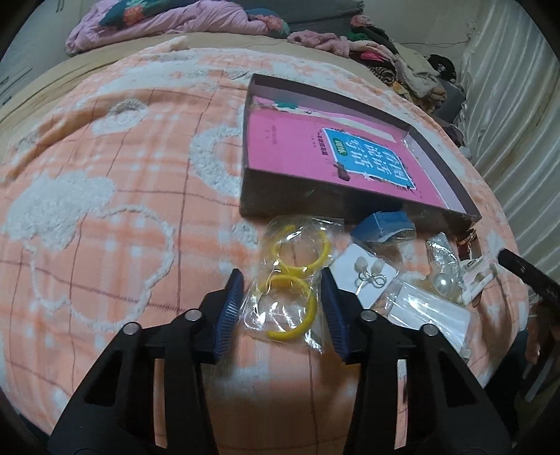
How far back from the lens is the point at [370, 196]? approximately 5.5 in
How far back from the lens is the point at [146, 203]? approximately 5.1 in
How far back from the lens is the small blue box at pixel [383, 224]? approximately 5.3 in
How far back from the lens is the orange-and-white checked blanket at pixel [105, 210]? approximately 4.6 in
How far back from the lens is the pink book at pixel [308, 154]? approximately 8.2 in
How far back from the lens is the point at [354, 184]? approximately 7.9 in
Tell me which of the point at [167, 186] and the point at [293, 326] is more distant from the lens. the point at [167, 186]
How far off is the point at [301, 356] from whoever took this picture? approximately 4.2 in
